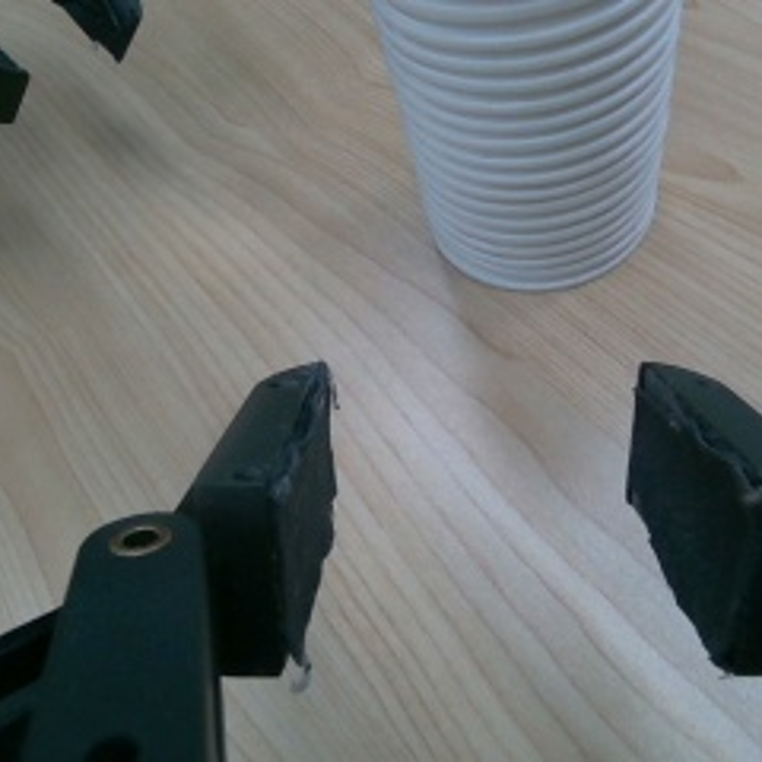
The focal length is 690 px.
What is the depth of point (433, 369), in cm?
20.1
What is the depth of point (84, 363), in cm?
22.8
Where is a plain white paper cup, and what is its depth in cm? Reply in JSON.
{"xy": [528, 77], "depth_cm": 14.7}
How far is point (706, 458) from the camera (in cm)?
8.0
